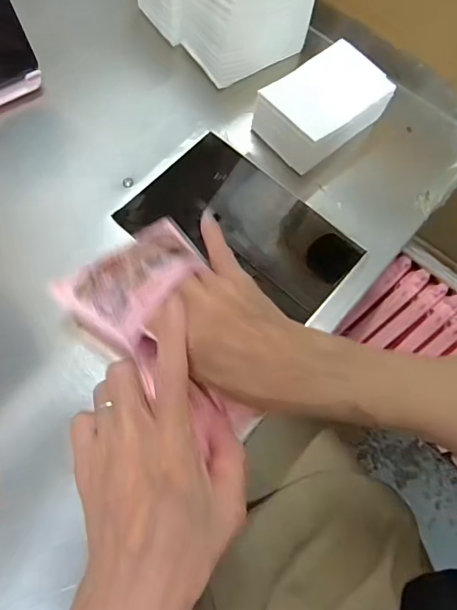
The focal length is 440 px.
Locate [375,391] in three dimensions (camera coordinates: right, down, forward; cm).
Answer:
(9.3, 5.2, 30.2)

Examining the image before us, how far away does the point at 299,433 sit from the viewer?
0.515 meters

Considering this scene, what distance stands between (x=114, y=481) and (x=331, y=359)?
0.472 feet

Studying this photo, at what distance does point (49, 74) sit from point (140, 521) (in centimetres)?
41.7

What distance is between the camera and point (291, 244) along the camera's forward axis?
0.508 m

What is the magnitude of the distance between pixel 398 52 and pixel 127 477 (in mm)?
426

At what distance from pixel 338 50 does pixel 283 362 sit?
277 mm

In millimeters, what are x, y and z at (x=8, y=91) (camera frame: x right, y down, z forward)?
(-203, -198, 365)

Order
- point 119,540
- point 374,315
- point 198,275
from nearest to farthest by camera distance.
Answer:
point 119,540, point 198,275, point 374,315

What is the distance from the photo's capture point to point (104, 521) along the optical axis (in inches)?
9.70

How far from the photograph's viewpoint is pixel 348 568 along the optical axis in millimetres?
439

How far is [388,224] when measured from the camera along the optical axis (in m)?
0.378

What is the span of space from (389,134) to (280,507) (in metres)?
0.380

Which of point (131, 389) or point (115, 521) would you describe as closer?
point (115, 521)

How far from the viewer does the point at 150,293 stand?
0.283 metres

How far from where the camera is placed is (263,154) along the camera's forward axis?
0.390 m

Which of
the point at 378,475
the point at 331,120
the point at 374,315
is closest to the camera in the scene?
the point at 331,120

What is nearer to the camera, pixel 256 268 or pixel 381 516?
pixel 381 516

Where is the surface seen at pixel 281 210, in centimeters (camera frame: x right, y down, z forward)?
(6.0, -11.2, 49.8)

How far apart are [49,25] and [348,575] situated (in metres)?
0.611

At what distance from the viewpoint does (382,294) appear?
1.388 ft

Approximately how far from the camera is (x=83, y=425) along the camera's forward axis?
27.8 cm

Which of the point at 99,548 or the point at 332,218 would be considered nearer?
the point at 99,548
